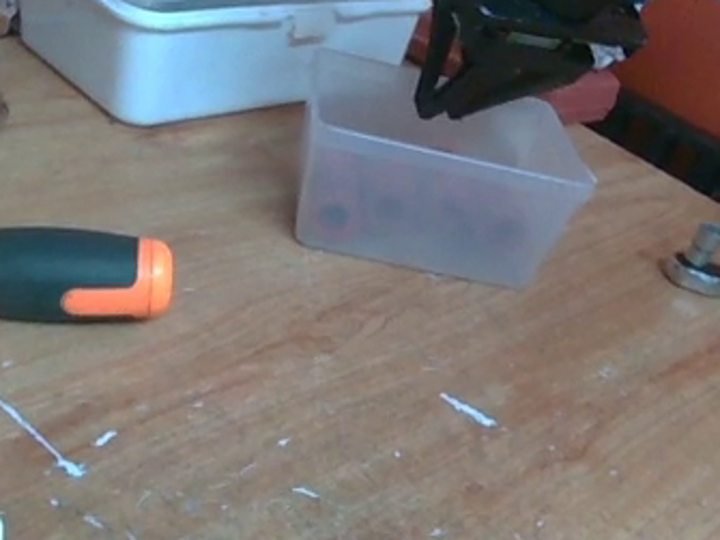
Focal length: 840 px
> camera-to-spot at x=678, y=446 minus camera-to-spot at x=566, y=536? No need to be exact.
The spot at x=678, y=446 sits deeper in the scene than the spot at x=566, y=536, by 0.07 m.
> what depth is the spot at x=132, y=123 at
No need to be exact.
The camera is separated from the spot at x=132, y=123 by 0.51 m.
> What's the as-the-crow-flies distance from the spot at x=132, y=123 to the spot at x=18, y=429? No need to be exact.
The vector from the spot at x=132, y=123 to the spot at x=18, y=429 has a length of 0.26 m.
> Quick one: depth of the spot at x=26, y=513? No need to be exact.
From where the picture was taken, the spot at x=26, y=513 is about 0.26 m away.
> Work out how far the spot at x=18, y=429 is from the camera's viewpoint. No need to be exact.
The picture puts the spot at x=18, y=429 at a depth of 0.29 m.
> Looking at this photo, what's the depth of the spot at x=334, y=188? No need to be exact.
The scene depth at the spot at x=334, y=188 is 0.42 m.
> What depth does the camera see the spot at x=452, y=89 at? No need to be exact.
The scene depth at the spot at x=452, y=89 is 0.42 m.
